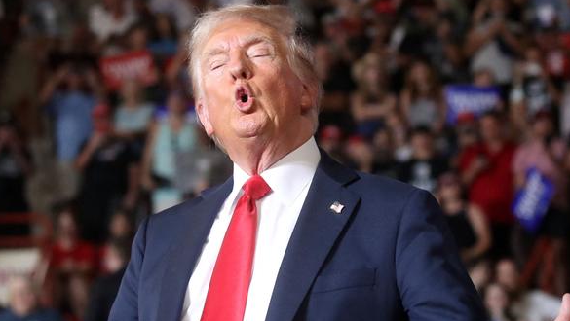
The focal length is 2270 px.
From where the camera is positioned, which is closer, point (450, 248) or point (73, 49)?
point (450, 248)

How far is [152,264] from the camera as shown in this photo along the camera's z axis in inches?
185

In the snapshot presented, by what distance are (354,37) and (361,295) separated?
15.6 meters

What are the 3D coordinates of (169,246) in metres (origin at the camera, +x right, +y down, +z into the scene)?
(-0.24, 0.18, 4.74)

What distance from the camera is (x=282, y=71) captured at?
4.60 metres

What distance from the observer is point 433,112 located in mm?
17228

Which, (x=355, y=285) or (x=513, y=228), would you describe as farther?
(x=513, y=228)

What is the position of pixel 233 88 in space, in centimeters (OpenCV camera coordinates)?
(-10, -14, 452)

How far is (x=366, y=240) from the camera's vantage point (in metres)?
4.29

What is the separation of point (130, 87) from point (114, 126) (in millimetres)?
336

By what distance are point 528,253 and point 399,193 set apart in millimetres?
10677

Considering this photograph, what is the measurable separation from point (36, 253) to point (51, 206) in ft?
5.45

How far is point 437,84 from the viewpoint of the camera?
1773 centimetres

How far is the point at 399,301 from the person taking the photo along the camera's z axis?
13.7 feet

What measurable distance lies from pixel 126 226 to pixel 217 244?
1050cm

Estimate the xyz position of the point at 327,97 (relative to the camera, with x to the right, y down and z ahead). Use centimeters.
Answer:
(33, -49, 1767)

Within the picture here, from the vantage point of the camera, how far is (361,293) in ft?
13.6

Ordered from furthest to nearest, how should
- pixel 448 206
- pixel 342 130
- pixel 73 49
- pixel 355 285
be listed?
pixel 73 49 > pixel 342 130 > pixel 448 206 > pixel 355 285

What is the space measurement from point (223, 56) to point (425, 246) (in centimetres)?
71

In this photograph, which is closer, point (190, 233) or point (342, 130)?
point (190, 233)

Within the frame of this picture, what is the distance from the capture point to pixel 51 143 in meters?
20.8

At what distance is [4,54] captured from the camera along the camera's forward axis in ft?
72.9

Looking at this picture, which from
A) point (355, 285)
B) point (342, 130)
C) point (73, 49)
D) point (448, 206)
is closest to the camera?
point (355, 285)
